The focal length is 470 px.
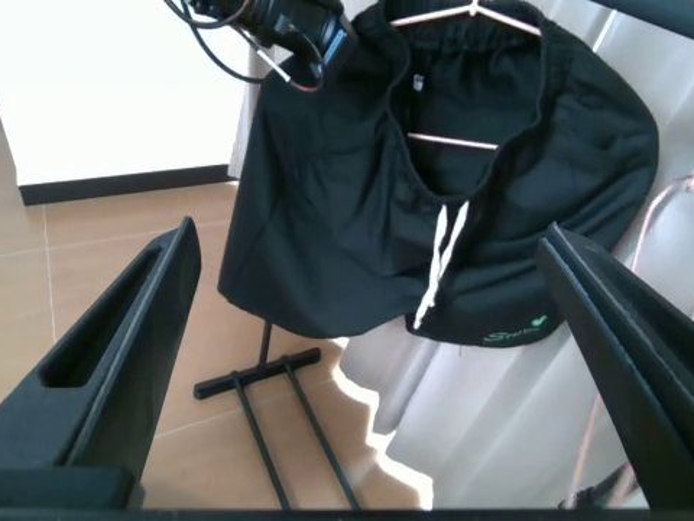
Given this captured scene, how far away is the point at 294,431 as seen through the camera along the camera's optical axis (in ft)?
4.15

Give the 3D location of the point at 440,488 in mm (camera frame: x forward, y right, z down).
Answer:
(1197, 240, 587)

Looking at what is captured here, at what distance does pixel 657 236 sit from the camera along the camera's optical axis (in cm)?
61.1

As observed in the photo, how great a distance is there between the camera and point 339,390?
1381 mm

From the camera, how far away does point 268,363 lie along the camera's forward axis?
4.535 feet

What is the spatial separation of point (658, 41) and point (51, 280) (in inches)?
65.13

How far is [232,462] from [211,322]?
1.527 ft

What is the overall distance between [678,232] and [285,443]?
3.336 ft

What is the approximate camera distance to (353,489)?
1179mm

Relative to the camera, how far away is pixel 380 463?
1243mm

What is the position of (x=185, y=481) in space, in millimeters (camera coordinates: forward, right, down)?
(1140, -400, 548)

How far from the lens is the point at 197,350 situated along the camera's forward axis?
140.5 centimetres

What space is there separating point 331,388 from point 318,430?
145mm

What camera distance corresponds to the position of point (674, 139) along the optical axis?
0.57 metres

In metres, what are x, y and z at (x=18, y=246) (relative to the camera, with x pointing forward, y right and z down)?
(1.553, -1.123, -0.046)

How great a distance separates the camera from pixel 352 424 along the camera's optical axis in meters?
1.30
